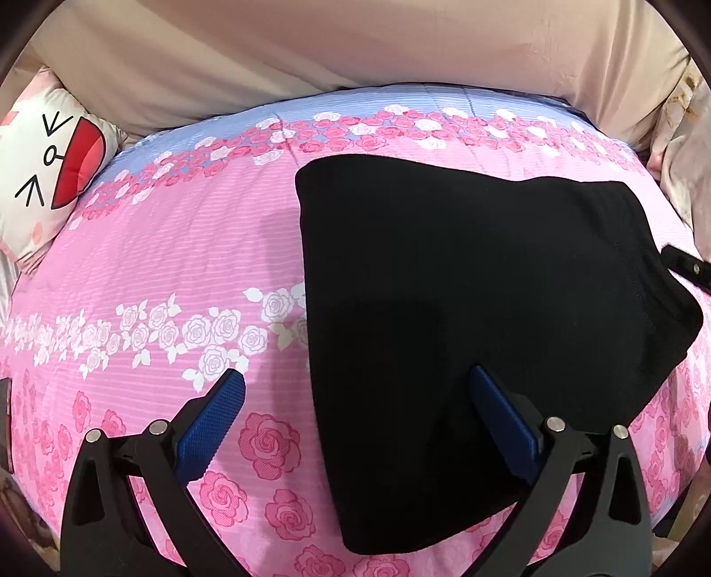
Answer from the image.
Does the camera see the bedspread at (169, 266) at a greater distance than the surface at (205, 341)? Yes.
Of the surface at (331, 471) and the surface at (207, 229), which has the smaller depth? The surface at (331, 471).
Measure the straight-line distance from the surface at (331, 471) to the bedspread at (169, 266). 0.221 m.
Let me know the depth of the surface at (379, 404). 0.111 m.
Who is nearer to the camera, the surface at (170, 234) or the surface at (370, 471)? The surface at (370, 471).
